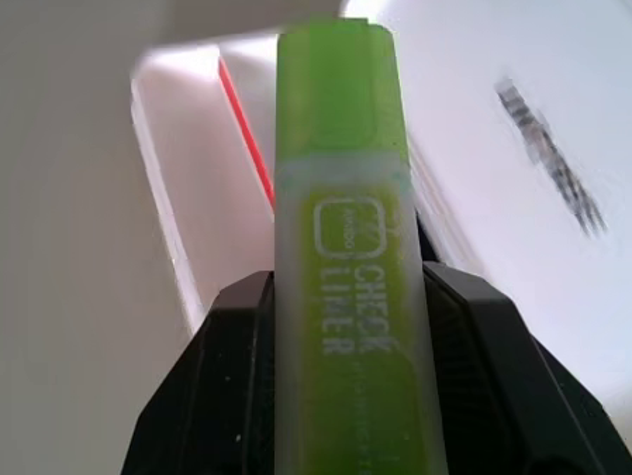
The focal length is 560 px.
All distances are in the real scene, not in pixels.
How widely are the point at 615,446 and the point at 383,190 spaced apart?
0.047 metres

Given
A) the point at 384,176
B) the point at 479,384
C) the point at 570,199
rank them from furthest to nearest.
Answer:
the point at 570,199
the point at 384,176
the point at 479,384

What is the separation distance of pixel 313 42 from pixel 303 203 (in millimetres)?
34

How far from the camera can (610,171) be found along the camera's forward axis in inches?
6.14

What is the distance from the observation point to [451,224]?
0.195m

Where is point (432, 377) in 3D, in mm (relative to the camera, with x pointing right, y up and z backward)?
(17, -20, -80)

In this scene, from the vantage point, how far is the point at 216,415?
0.063m

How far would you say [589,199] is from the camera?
160 mm

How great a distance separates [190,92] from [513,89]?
120 mm

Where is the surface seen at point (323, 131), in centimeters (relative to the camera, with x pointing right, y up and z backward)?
(0.1, 1.8, -9.5)

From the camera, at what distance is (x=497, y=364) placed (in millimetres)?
68

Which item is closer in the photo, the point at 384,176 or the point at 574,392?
the point at 574,392

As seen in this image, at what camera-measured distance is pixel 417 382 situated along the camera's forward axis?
7.8cm

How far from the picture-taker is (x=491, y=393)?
6.5cm

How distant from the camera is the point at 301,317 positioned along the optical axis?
8.2cm

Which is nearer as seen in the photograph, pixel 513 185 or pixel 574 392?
pixel 574 392

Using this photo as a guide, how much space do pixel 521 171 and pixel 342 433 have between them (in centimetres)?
12.8

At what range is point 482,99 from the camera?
0.188 m

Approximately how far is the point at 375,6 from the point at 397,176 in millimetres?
156

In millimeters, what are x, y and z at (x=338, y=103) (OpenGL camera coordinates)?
(4, 23, -97)

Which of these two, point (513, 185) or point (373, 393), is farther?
point (513, 185)

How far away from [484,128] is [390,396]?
0.438 feet

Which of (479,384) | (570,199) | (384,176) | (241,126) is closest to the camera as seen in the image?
(479,384)
